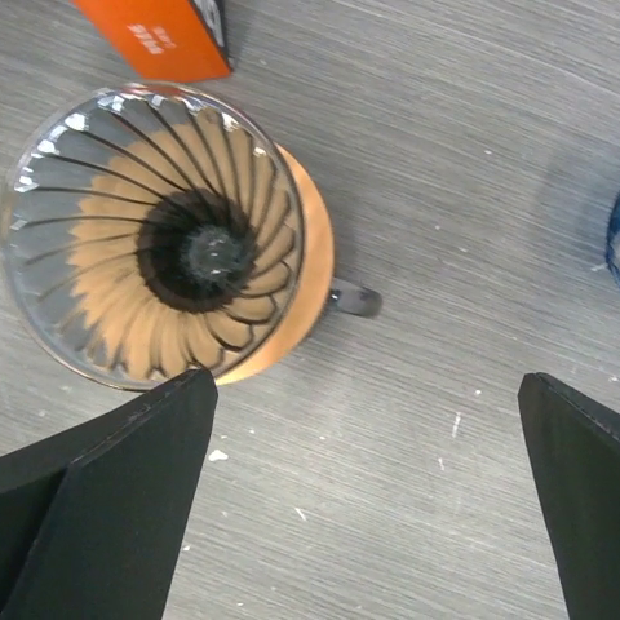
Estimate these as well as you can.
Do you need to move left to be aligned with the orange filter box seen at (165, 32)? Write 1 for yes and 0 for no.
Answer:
1
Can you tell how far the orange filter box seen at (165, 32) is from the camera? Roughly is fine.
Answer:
Around 29 cm
